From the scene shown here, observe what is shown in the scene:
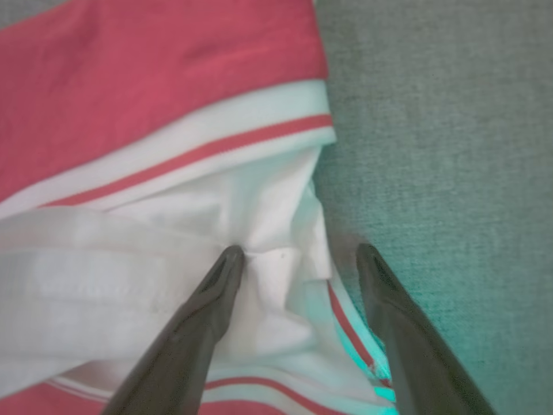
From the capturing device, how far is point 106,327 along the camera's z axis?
9.6cm

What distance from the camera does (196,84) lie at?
0.095m

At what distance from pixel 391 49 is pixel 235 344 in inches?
4.42

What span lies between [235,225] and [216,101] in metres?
0.040

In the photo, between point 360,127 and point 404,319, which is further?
point 360,127

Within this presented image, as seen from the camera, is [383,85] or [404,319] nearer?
[404,319]

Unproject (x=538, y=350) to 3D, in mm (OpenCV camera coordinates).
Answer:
(95, 51, 90)

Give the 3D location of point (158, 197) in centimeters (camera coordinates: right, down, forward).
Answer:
(-4.0, -0.3, 10.0)

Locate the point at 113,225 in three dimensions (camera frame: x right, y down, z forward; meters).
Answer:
(-0.057, 0.007, 0.102)

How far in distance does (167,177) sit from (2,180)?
73 millimetres

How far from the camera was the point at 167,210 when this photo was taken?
99mm

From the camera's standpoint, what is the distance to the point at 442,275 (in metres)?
0.095

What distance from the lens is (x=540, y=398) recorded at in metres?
0.091

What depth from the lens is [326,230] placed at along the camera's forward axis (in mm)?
100

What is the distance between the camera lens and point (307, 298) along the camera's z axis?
0.093 metres

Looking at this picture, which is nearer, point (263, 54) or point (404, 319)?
point (404, 319)

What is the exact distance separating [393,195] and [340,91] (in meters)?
0.040

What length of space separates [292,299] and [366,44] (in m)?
0.090

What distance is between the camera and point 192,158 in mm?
94

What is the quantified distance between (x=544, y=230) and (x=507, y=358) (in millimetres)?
48

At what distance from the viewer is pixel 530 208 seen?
0.296 ft
